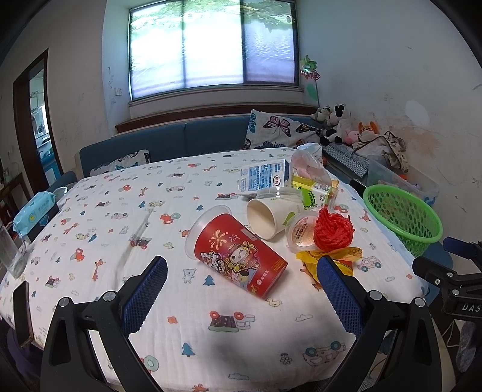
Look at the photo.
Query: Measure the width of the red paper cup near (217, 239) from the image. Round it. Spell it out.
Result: seven centimetres
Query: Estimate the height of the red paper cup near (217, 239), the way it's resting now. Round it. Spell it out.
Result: eight centimetres
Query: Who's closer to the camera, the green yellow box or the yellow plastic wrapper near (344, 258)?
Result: the yellow plastic wrapper
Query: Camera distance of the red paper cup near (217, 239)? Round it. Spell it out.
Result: twenty-two centimetres
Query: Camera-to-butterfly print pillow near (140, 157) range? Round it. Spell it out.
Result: one hundred twenty-five centimetres
